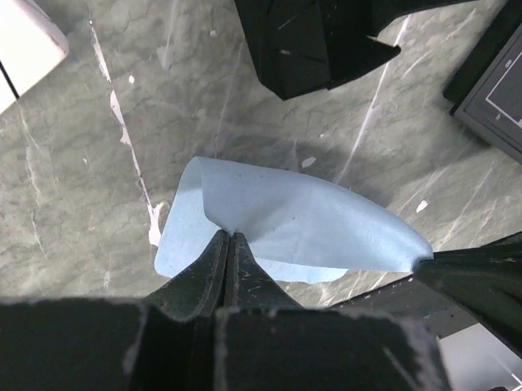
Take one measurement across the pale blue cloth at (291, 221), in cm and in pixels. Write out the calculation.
True span: about 12.2 cm
Edges: (169, 216), (409, 226)
Span in the image = sqrt((409 - 169)^2 + (226 - 216)^2) = 240 px
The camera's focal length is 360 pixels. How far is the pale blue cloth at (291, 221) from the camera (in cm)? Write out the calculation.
Distance from the camera = focal length * true span / span in the image = 360 * 12.2 / 240 = 18.3 cm
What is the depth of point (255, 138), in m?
0.17
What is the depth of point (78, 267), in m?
0.17
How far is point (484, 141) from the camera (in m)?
0.23
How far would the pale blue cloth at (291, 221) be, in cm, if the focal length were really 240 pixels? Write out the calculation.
Distance from the camera = focal length * true span / span in the image = 240 * 12.2 / 240 = 12.2 cm
